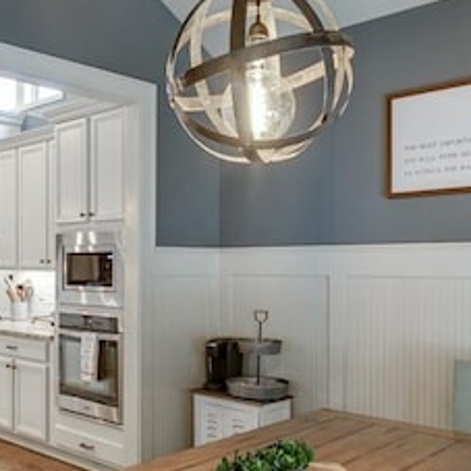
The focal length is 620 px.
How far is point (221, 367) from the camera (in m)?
3.949
